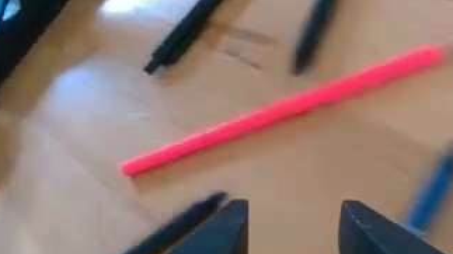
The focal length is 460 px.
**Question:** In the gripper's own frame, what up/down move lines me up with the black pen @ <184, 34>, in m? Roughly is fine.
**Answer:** The gripper's vertical error to the black pen @ <184, 34>, expressed in its own frame, is 0.03 m up.

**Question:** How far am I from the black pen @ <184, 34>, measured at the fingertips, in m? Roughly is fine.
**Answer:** Roughly 0.16 m.

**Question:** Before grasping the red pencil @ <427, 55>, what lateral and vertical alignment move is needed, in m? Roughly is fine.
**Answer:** 0.06 m right and 0.03 m up, then it's aligned.

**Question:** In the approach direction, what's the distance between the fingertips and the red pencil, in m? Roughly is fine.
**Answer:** The red pencil is 0.08 m ahead.

